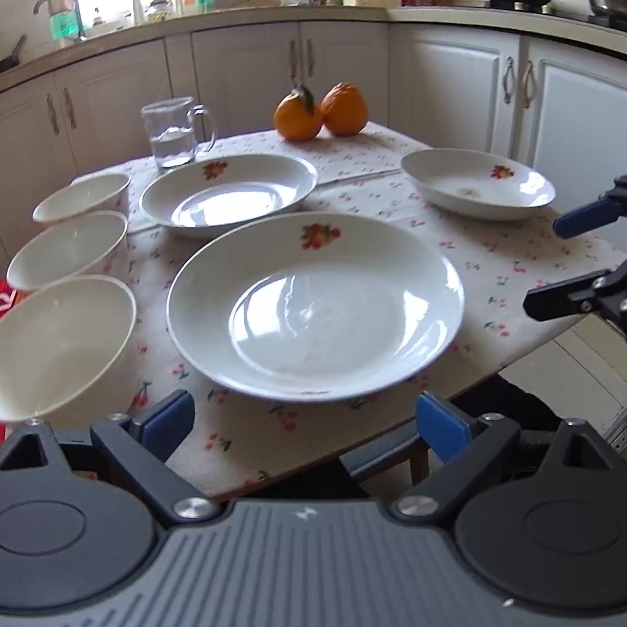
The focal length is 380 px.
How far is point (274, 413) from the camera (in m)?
0.194
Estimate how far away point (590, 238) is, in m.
0.326
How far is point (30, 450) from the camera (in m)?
0.073
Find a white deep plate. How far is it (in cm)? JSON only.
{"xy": [302, 306], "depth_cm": 25.5}
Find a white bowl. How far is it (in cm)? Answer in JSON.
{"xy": [57, 359], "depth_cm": 20.5}
